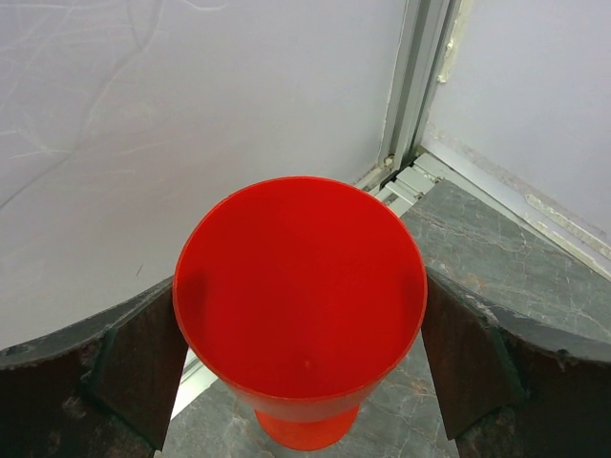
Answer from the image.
Question: what is distance of the spot at pixel 520,171 to the camera
Options: 0.635 m | 0.173 m | 0.331 m
Answer: 0.331 m

Question: Depth comparison between the spot at pixel 415,207 and the spot at pixel 291,127: which is farther?
Options: the spot at pixel 291,127 | the spot at pixel 415,207
Answer: the spot at pixel 415,207

Question: What's the z-distance of the spot at pixel 247,315 from the camera?
Options: 0.177 m | 0.282 m | 0.111 m | 0.070 m
Answer: 0.177 m

Question: Let me check the distance from the spot at pixel 247,315 to the spot at pixel 415,207.
Options: 0.217 m | 0.099 m
Answer: 0.217 m

Question: Depth reading at the spot at pixel 566,169?
Options: 0.192 m | 0.298 m
Answer: 0.298 m

Question: how far away is the spot at pixel 451,301 from the camera in this shot
Options: 0.397 m | 0.210 m | 0.111 m | 0.058 m
Answer: 0.111 m

Question: Along the viewing direction, how far away is the spot at pixel 427,21?
Options: 0.292 m | 0.094 m | 0.166 m | 0.514 m
Answer: 0.292 m

